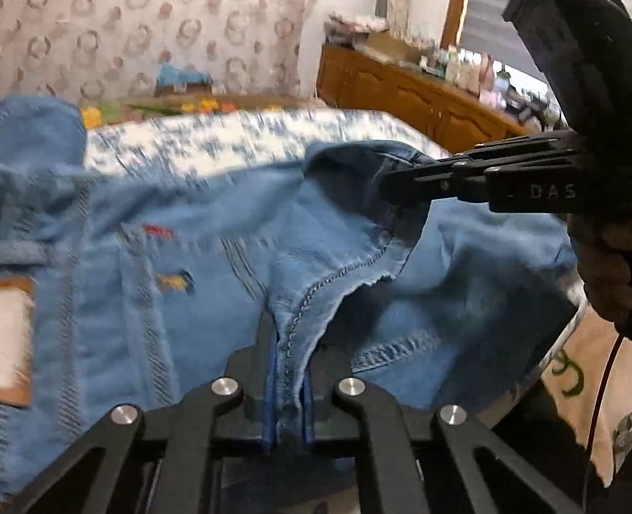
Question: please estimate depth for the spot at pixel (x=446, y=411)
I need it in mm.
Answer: The camera is 68 mm from the spot at pixel (x=446, y=411).

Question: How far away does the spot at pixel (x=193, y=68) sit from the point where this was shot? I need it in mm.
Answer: Looks like 1710 mm.

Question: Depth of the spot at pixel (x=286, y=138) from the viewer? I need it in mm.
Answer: It's roughly 404 mm from the lens.

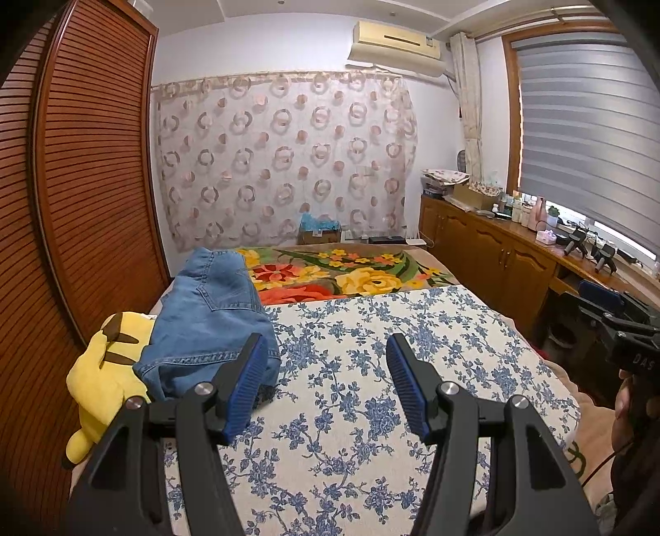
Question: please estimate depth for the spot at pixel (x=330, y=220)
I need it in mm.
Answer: The camera is 2193 mm from the spot at pixel (x=330, y=220).

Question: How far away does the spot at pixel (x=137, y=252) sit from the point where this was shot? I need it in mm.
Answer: Looks like 890 mm.

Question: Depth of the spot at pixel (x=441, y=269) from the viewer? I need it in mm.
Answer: It's roughly 1322 mm from the lens.

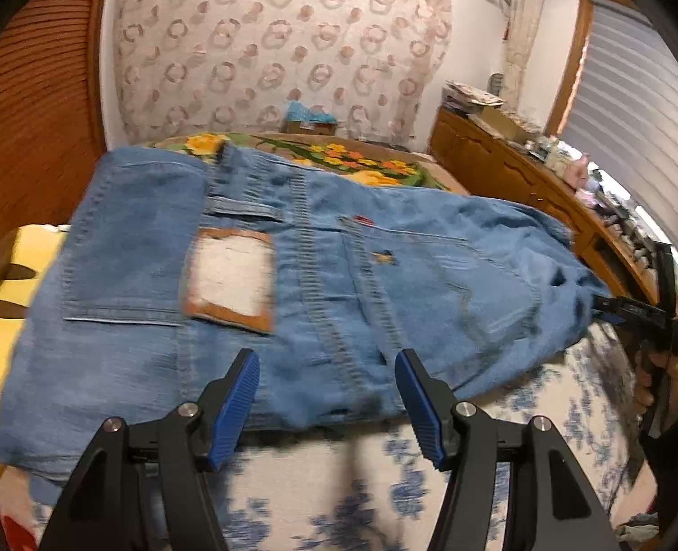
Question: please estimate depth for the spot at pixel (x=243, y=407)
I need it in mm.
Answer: The camera is 88 mm from the spot at pixel (x=243, y=407).

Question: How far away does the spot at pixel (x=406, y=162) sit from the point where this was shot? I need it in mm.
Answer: Looks like 1240 mm.

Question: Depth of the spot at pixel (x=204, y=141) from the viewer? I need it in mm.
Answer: It's roughly 973 mm from the lens.

